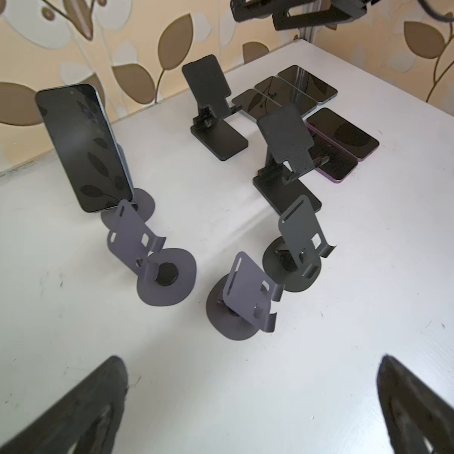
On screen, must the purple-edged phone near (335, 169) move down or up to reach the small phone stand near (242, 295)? down
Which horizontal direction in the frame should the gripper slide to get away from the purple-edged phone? left
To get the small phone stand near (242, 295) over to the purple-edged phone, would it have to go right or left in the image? right
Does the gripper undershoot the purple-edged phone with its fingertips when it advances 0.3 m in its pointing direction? yes
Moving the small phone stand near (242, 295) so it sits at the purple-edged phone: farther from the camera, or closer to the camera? farther
